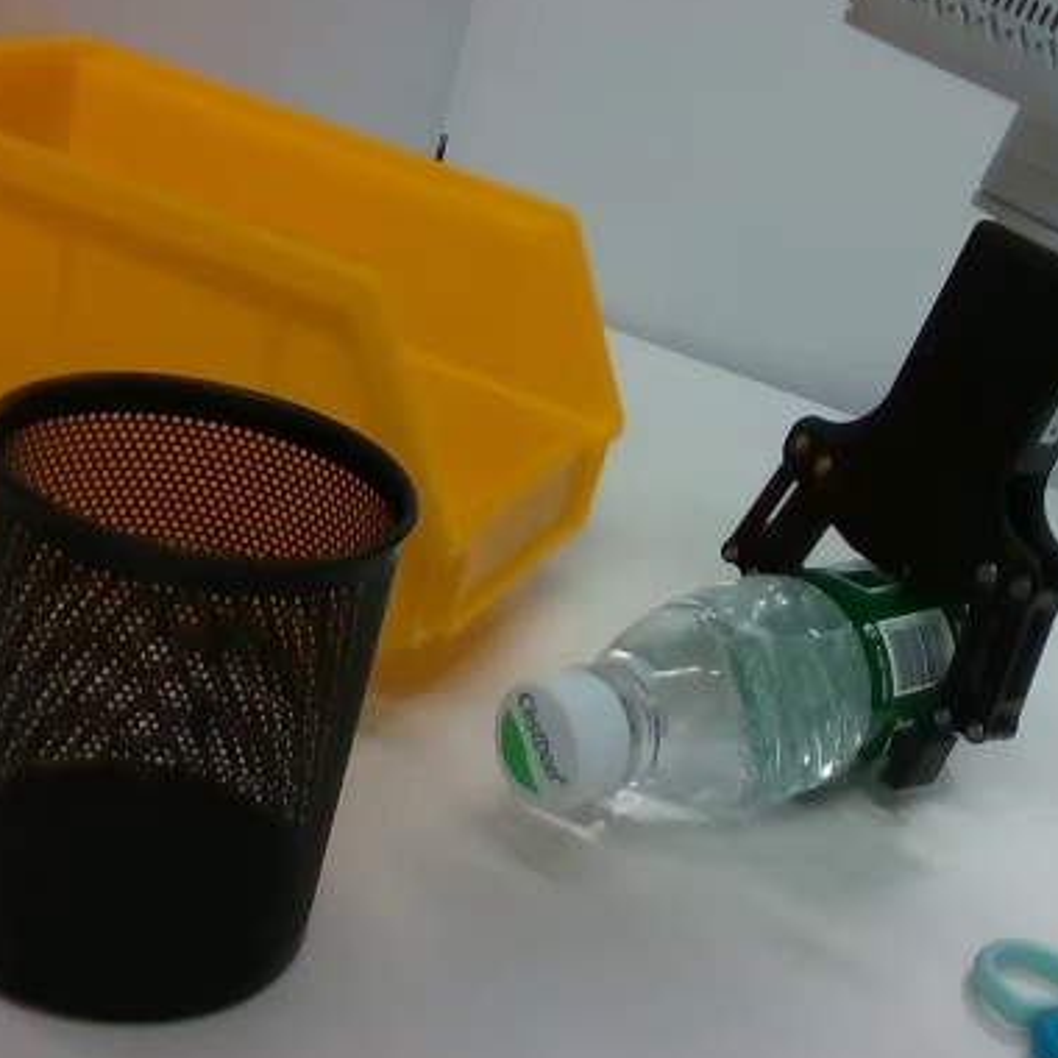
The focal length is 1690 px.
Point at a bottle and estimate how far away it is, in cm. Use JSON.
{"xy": [744, 697], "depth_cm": 43.5}
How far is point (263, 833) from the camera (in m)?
0.331
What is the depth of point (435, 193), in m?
0.538
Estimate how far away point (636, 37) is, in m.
0.841
